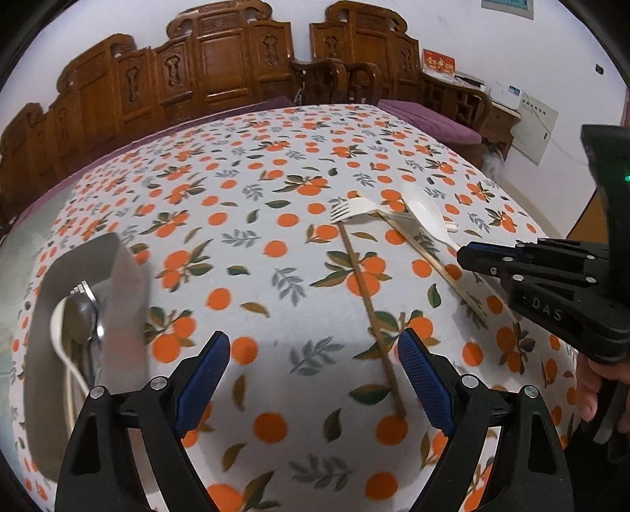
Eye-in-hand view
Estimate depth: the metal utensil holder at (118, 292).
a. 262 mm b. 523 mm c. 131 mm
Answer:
c
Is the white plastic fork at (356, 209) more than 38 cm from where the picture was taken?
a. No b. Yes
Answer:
a
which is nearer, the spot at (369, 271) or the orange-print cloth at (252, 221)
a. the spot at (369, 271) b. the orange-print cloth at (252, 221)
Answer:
a
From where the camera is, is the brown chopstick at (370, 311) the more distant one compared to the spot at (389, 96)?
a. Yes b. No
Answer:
b
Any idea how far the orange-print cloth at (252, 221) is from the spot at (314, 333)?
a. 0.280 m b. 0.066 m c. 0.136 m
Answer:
c
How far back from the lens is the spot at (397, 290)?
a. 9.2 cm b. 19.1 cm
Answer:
b
